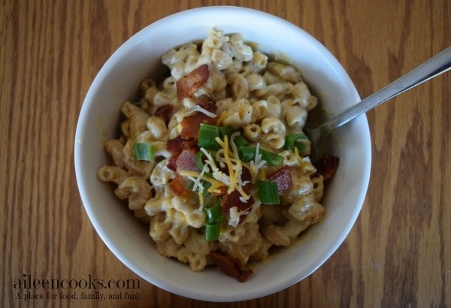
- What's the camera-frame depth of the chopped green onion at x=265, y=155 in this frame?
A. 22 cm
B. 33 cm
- B
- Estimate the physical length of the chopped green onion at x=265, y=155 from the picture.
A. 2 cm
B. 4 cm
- A
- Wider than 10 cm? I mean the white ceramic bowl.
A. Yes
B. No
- A
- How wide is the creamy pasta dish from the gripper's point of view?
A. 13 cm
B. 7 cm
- A
